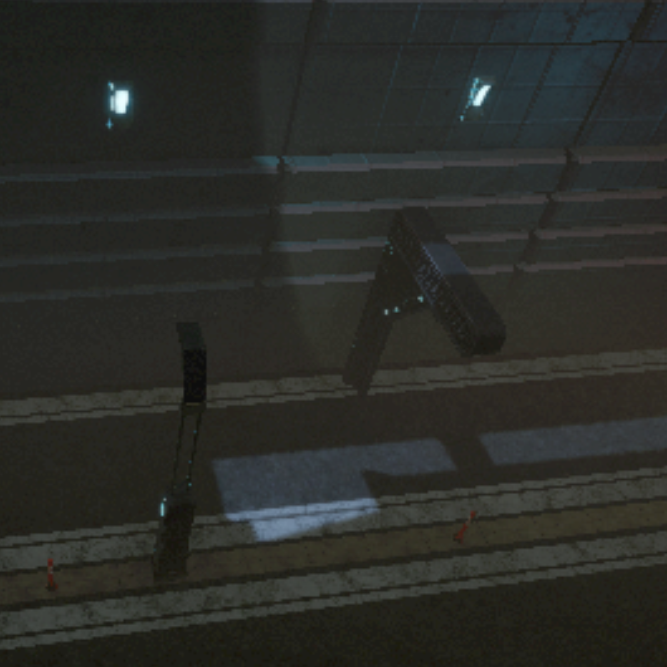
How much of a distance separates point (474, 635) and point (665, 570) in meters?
4.62

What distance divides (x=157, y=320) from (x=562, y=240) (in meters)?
8.98

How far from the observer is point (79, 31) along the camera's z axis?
468 inches

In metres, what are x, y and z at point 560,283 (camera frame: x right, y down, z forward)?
(4.89, -1.17, 20.07)

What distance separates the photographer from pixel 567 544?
59.0 ft

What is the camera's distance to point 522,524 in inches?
709

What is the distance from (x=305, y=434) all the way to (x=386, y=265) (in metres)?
4.19

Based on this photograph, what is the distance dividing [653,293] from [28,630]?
16.5 metres

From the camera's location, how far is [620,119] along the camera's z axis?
56.9ft

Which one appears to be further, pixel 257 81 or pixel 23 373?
pixel 23 373

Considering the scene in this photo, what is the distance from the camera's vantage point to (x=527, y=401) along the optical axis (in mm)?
20812

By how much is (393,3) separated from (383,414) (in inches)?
366

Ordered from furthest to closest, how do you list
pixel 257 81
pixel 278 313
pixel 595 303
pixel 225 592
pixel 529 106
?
1. pixel 595 303
2. pixel 278 313
3. pixel 529 106
4. pixel 225 592
5. pixel 257 81

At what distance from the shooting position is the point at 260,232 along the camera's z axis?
15980mm

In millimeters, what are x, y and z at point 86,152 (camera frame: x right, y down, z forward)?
(-4386, -3212, 13604)

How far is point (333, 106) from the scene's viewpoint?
1477 cm

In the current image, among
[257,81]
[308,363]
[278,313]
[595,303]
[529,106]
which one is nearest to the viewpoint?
[257,81]

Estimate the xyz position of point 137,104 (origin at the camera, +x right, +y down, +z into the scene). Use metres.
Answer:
(-3.40, -3.92, 13.33)

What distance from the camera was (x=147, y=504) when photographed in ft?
52.5

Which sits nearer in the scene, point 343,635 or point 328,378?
point 343,635

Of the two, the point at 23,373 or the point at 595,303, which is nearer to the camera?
the point at 23,373

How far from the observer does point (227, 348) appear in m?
18.3

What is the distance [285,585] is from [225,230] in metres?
6.92
